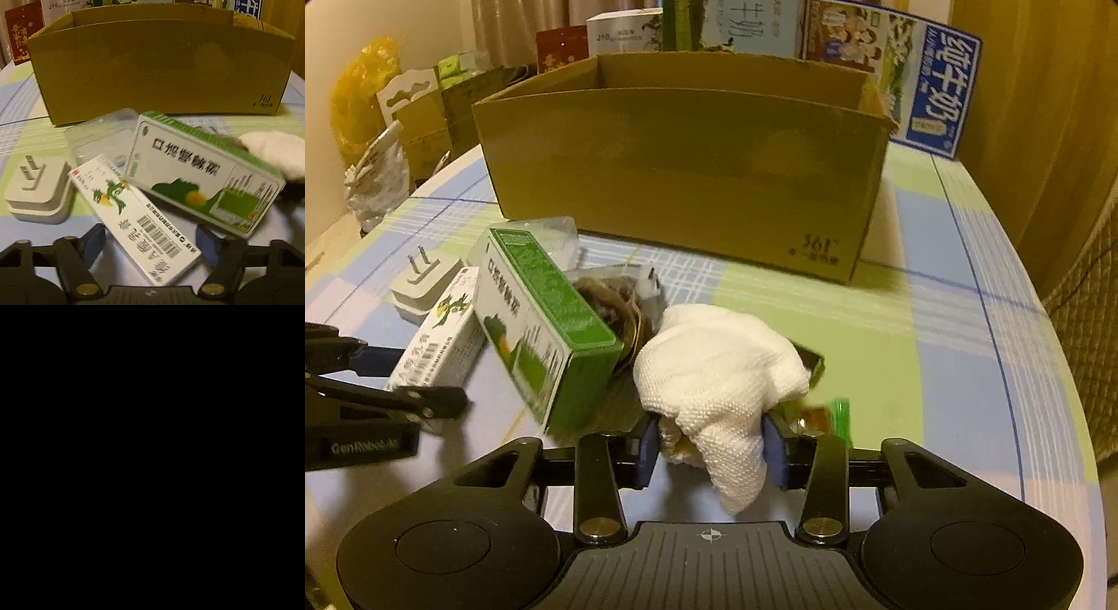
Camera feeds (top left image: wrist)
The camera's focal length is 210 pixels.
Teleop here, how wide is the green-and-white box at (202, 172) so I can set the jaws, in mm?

My estimate is 63 mm.

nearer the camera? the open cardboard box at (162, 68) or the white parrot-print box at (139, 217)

The white parrot-print box is closer to the camera.

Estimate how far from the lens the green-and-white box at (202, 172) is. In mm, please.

Close to 146 mm.

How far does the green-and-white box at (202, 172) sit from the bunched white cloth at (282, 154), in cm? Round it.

8 cm

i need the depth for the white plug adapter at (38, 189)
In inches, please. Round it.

7 in from the camera.

